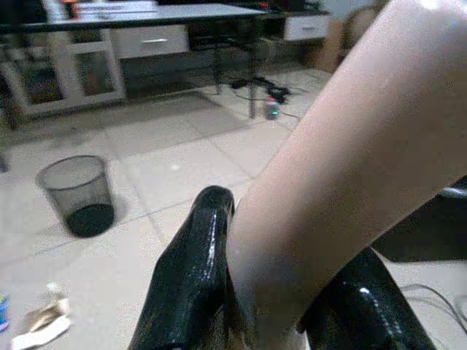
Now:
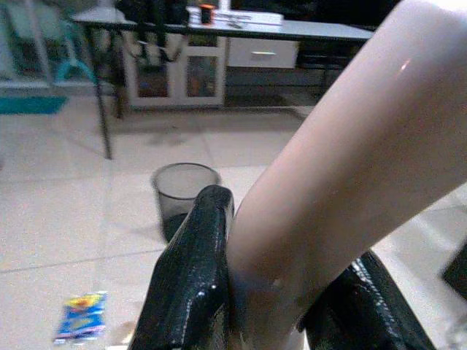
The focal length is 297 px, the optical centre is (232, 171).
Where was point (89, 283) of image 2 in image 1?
out of view
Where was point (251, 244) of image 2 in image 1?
moved
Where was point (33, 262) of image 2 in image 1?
out of view
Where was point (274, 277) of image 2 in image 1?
moved
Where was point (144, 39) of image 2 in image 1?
[2, 41]
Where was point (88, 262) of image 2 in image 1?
out of view
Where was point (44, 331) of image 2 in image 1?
out of view
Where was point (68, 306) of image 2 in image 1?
out of view
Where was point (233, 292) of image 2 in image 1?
on the gripper
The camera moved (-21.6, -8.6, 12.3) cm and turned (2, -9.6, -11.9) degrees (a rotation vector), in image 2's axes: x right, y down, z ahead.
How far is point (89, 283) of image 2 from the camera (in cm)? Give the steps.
In image 1: out of view, so can't triangulate
Depth ≈ 90.4 cm
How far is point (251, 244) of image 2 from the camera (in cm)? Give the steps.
In image 1: it moved, so can't triangulate
Depth ≈ 6.0 cm
